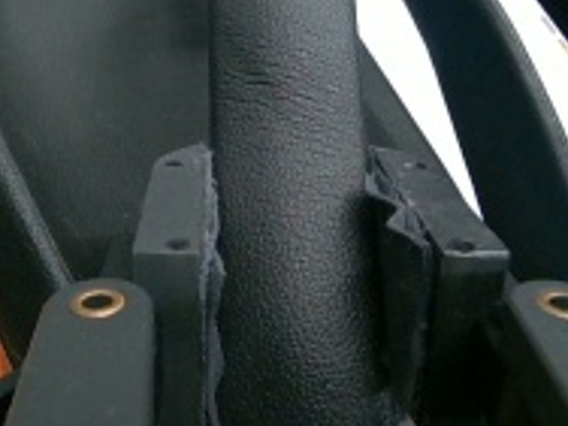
In this picture, how far from the camera is the point at (484,382)?
(A) 1.9 centimeters
(B) 8.1 centimeters
(C) 16.8 centimeters
(D) 3.9 centimeters
Answer:
B
Say which is nearer to the lens: the point at (191,206) or the point at (336,77).
(A) the point at (336,77)
(B) the point at (191,206)
Answer:
B
In the actual world, the point at (484,382) is how far from the point at (173,294)?
(A) 6.5 centimeters
(B) 3.9 centimeters
Answer:
B
What is the depth value of the point at (300,240)?
(A) 9.6 centimeters
(B) 14.1 centimeters
(C) 6.6 centimeters
(D) 4.5 centimeters
Answer:
A
How far off is the point at (490,379) from whoever took this picture?
(A) 7.9 centimeters
(B) 4.5 centimeters
(C) 14.1 centimeters
Answer:
A
From the viewpoint of this shot, is the point at (173,294) under 5 centimeters away?
(A) Yes
(B) No
Answer:
B
In this picture, how far from the camera is the point at (303,252)?
(A) 20.9 centimeters
(B) 4.4 centimeters
(C) 45.6 centimeters
(D) 9.6 centimeters
Answer:
D
